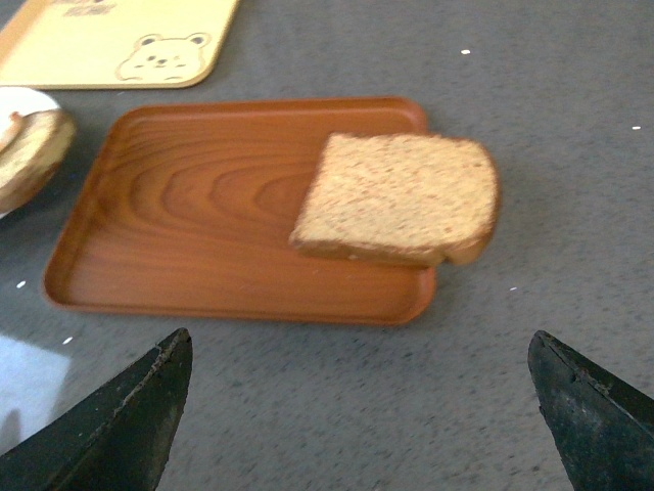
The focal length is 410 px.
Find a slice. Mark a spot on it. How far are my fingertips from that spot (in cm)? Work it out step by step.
Where the fingertips would meet: pixel (359, 341), depth: about 10.0 cm
Slice: pixel (403, 198), depth: about 30.6 cm
Forward = object depth - fingertip depth = 30.6 - 10.0 = 20.6 cm
Right of the fingertips: about 4.9 cm
Down from the fingertips: about -6.1 cm
Distance = sqrt(forward^2 + right^2 + down^2) = sqrt(20.6^2 + 4.9^2 + (-6.1)^2) = 22.0 cm
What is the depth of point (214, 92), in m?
0.430
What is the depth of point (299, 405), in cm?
26.5
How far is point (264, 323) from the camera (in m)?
0.295
